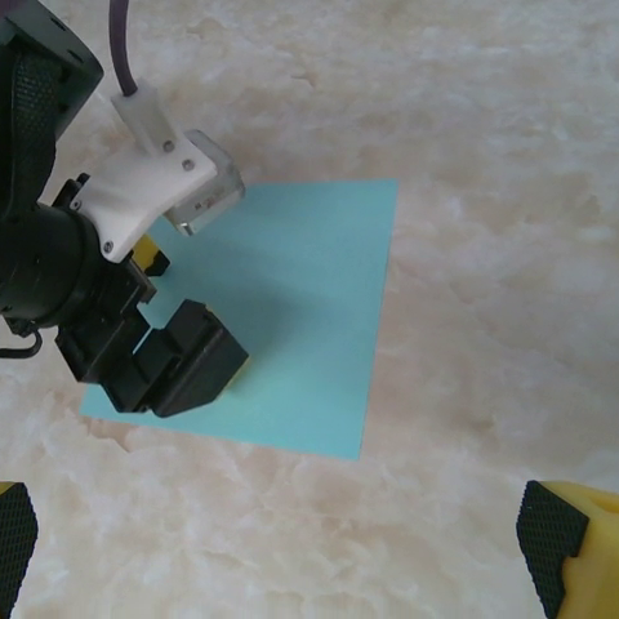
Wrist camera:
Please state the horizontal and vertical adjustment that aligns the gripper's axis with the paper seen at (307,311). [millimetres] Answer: right by 21mm, down by 65mm
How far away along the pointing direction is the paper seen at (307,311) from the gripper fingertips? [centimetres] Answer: 22cm
